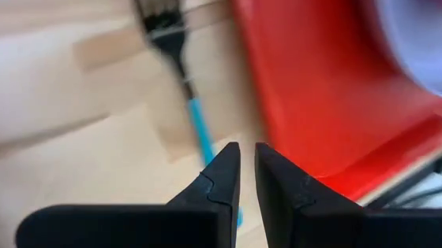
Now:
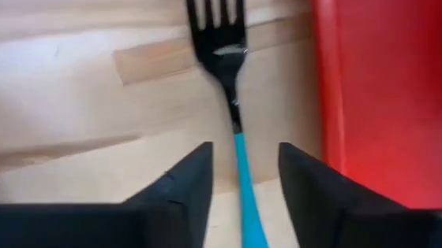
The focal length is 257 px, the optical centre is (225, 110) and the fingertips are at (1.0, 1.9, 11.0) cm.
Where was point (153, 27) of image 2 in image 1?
[105, 18]
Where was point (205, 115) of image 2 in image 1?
[161, 88]
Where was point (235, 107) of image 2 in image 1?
[185, 78]
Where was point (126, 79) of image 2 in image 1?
[85, 68]
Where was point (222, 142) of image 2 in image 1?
[179, 109]
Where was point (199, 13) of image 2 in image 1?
[144, 4]
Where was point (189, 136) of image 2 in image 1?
[150, 109]
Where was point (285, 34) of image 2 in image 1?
[216, 15]
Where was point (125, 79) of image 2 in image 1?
[85, 67]
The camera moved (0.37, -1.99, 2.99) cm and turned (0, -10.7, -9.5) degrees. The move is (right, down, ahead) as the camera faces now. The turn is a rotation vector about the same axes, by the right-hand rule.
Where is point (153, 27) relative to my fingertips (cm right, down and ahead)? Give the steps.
Match in image 1: (105, 18)
Lens distortion: small
With the camera's turn undone = (105, 18) rotated by (0, 10.7, 9.5) degrees = (175, 10)
Shift in x = 175 - 153 = 22 px
Pixels from centre = 175 - 225 = -50 px
Depth = (focal length * move right - pixels from centre * move ahead) / shift = (257 * 0.37 - (-50) * 2.99) / 22 = (95.09 - (-149.5)) / 22 = 244.59 / 22 = 11.1 cm
Right of the camera = (x - centre x) * depth / focal length = (153 - 225) * 11.1 / 257 = -3.1 cm
Down from the camera = (y - centre y) * depth / focal length = (27 - 110) * 11.1 / 257 = -3.6 cm
From the fingertips = (right, down, depth) - fingertips = (-3.1, -3.6, 11.1) - (1.0, 1.9, 11.0) = (-4.1, -5.5, 0.1) cm
Is that point where the fingertips would close? no
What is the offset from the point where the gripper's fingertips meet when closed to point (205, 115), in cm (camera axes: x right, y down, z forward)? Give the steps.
Match in image 1: (161, 88)
Lens distortion: small
With the camera's turn undone = (161, 88) rotated by (0, 10.7, 9.5) degrees = (214, 83)
Shift in y = 83 - 115 = -32 px
Pixels from centre = 83 - 110 = -27 px
Depth = (focal length * move down - pixels from centre * move ahead) / shift = (257 * (-1.99) - (-27) * 2.99) / (-32) = (-511.43 - (-80.73)) / (-32) = -430.7 / (-32) = 13.5 cm
Right of the camera = (x - centre x) * depth / focal length = (205 - 225) * 13.5 / 257 = -1.1 cm
Down from the camera = (y - centre y) * depth / focal length = (115 - 110) * 13.5 / 257 = 0.3 cm
From the fingertips = (right, down, depth) - fingertips = (-1.1, 0.3, 13.5) - (1.0, 1.9, 11.0) = (-2.1, -1.6, 2.5) cm
Is that point where the fingertips would close? no
